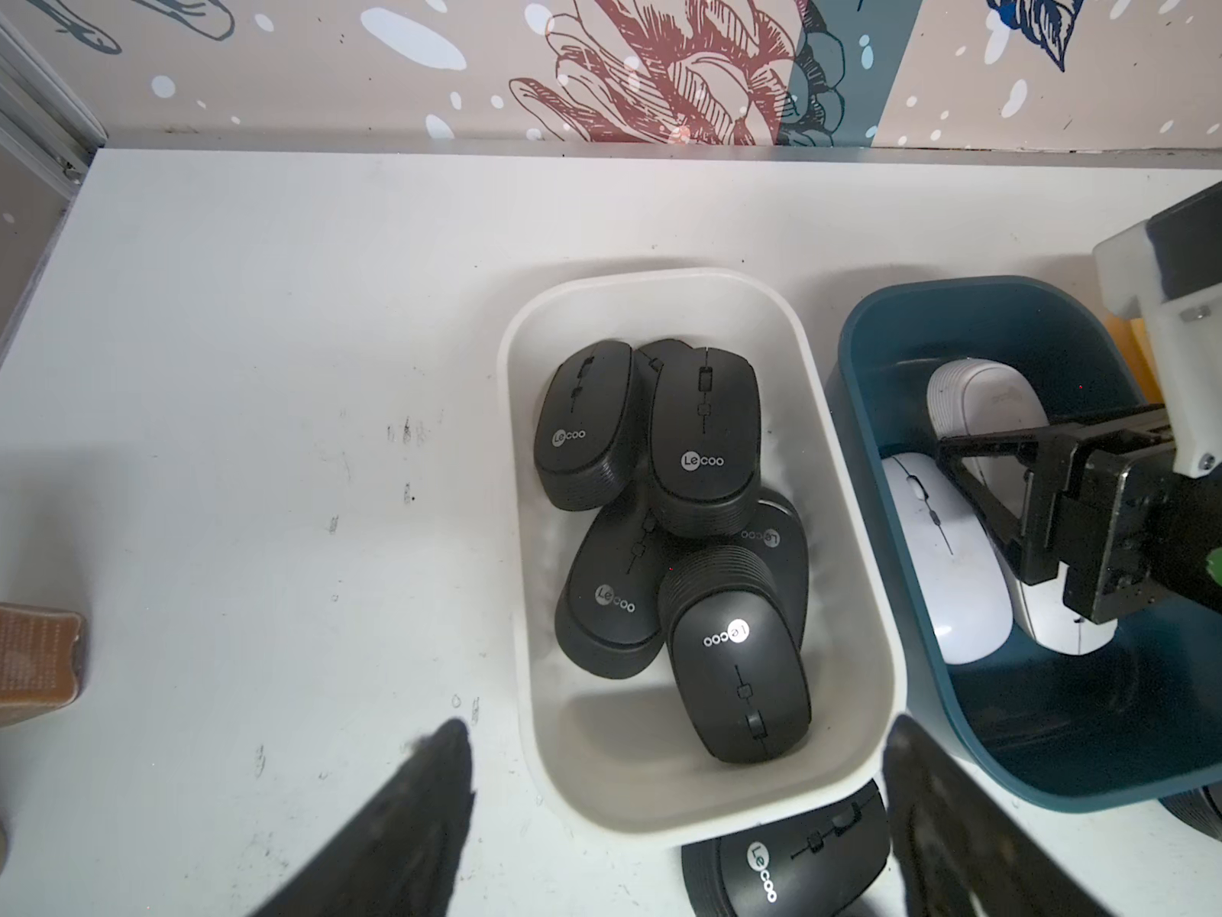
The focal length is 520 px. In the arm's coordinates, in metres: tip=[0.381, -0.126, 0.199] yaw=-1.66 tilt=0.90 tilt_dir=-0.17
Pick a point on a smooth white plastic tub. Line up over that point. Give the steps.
Smooth white plastic tub: at (625, 772)
Where the gripper would land: (639, 714)
Error right in the image ≈ -0.007 m
Error up in the image ≈ -0.023 m
Image right, in the arm's axes = (cos(yaw), sin(yaw)) = (cos(-1.66), sin(-1.66)) = (-0.089, -0.996)
Image up, in the arm's axes = (-sin(yaw), cos(yaw)) = (0.996, -0.089)
Move = error right * image right + error up * image up = -0.007 * (-0.089, -0.996) + (-0.023) * (0.996, -0.089) = (-0.022, 0.009) m
Target = tip + move = (0.381, -0.126) + (-0.022, 0.009) = (0.359, -0.117) m
Length of the move = sqrt((-0.022)^2 + 0.009^2) = 0.024 m
Lined up before moving (within 0.02 m)? 0.024 >= 0.02, so no
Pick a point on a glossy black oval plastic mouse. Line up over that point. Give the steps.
Glossy black oval plastic mouse: at (595, 409)
Where the gripper would land: (639, 714)
Error right in the image ≈ -0.029 m
Error up in the image ≈ 0.140 m
Image right, in the arm's axes = (cos(yaw), sin(yaw)) = (cos(-1.66), sin(-1.66)) = (-0.089, -0.996)
Image up, in the arm's axes = (-sin(yaw), cos(yaw)) = (0.996, -0.089)
Move = error right * image right + error up * image up = -0.029 * (-0.089, -0.996) + 0.140 * (0.996, -0.089) = (0.142, 0.016) m
Target = tip + move = (0.381, -0.126) + (0.142, 0.016) = (0.523, -0.110) m
Length of the move = sqrt(0.142^2 + 0.016^2) = 0.143 m
Lined up before moving (within 0.02 m)? 0.143 >= 0.02, so no
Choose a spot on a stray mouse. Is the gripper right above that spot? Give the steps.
Stray mouse: at (956, 568)
Where the gripper would land: (639, 714)
Error right in the image ≈ 0.168 m
Error up in the image ≈ 0.066 m
Image right, in the arm's axes = (cos(yaw), sin(yaw)) = (cos(-1.66), sin(-1.66)) = (-0.089, -0.996)
Image up, in the arm's axes = (-sin(yaw), cos(yaw)) = (0.996, -0.089)
Move = error right * image right + error up * image up = 0.168 * (-0.089, -0.996) + 0.066 * (0.996, -0.089) = (0.051, -0.173) m
Target = tip + move = (0.381, -0.126) + (0.051, -0.173) = (0.432, -0.299) m
Length of the move = sqrt(0.051^2 + (-0.173)^2) = 0.180 m
Lined up (within 0.02 m)? 0.180 >= 0.02, so no
